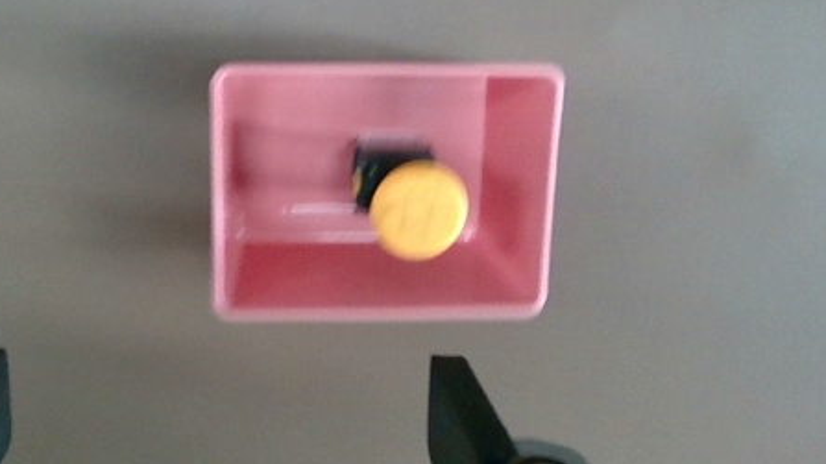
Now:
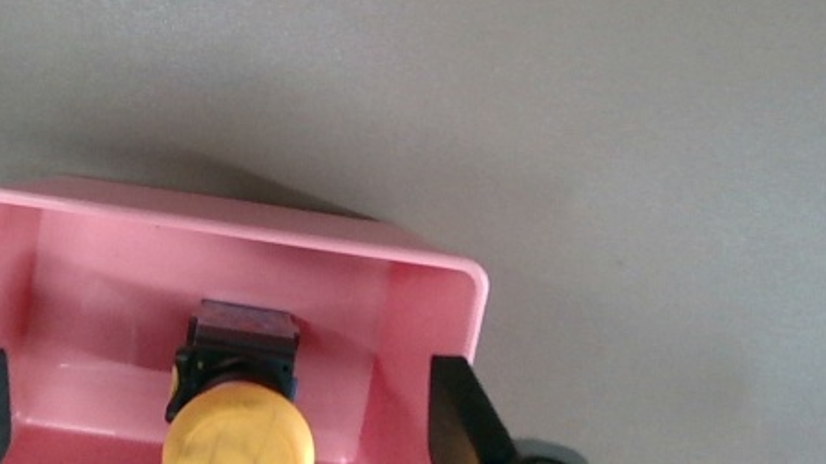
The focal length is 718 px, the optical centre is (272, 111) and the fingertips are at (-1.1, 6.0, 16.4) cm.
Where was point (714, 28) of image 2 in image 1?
out of view
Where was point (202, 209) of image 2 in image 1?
[359, 62]
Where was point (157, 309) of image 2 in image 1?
[325, 150]
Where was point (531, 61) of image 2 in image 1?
out of view
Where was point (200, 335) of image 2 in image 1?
[366, 154]
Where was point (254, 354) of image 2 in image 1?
[408, 155]
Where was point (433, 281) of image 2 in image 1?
[522, 91]
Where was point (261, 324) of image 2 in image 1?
[404, 142]
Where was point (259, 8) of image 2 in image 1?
out of view
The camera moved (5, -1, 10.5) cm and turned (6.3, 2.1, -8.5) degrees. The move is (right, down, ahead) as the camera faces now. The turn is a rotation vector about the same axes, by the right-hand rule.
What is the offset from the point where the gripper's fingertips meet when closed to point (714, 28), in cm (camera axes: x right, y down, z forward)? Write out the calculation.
Match in image 1: out of view, so can't triangulate
Depth ≈ 26.7 cm
Right of the camera ≈ 16.6 cm
Down from the camera ≈ -3.1 cm
Offset = (right, down, depth) - fingertips = (16.6, -3.1, 26.7) - (-1.1, 6.0, 16.4) = (17.7, -9.1, 10.3) cm
Between the fingers? no
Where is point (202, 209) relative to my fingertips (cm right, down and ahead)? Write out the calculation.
Match in image 1: (359, 62)
Lens distortion: small
Without the rotation = (359, 62) rotated by (-6.3, -2.1, 8.5) degrees = (333, 152)
Disparity in x = 333 - 202 = 131 px
Pixels from centre = 333 - 272 = 61 px
Depth = (focal length × move right - pixels from centre × move ahead) / disparity = (718 × 5 - 61 × 10.5) / 131 = (3590 - 640.5) / 131 = 2949.5 / 131 = 22.5 cm
Right of the camera = (x - centre x) × depth / focal length = (202 - 272) × 22.5 / 718 = -2.2 cm
Down from the camera = (y - centre y) × depth / focal length = (209 - 111) × 22.5 / 718 = 3.1 cm
Offset = (right, down, depth) - fingertips = (-2.2, 3.1, 22.5) - (-1.1, 6.0, 16.4) = (-1.1, -2.9, 6.1) cm
Between the fingers? no
